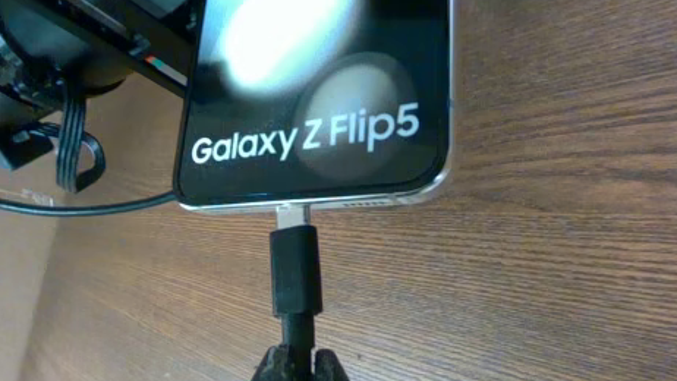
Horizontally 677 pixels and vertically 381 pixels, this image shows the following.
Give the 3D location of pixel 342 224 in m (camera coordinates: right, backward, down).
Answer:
(0.001, -0.252, 0.018)

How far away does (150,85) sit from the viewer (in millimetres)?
565

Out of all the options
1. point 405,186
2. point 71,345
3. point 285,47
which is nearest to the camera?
point 405,186

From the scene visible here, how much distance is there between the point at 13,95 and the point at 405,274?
176mm

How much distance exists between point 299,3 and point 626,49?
12.1 centimetres

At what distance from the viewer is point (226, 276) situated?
326 mm

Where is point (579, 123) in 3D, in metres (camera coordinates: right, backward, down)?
(0.086, -0.175, -0.024)

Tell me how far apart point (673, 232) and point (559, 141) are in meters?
0.05

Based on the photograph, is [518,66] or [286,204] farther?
[518,66]

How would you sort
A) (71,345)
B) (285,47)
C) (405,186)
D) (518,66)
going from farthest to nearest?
(71,345)
(518,66)
(285,47)
(405,186)

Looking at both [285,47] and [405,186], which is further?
[285,47]

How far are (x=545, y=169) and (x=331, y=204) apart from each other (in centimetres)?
11.2

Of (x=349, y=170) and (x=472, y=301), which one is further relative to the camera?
(x=472, y=301)

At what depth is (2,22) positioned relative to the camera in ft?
0.50

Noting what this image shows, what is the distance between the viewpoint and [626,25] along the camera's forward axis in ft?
0.56

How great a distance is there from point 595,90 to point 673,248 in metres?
0.06

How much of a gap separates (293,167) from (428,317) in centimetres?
12.1

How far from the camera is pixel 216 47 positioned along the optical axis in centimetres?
12.4

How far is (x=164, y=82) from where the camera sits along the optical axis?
0.17 metres

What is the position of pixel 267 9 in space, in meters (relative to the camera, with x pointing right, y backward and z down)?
(-0.018, -0.119, -0.046)

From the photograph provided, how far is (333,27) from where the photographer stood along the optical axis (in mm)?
109

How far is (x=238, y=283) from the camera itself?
312 mm

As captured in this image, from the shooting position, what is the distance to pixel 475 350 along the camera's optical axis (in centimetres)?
18.1
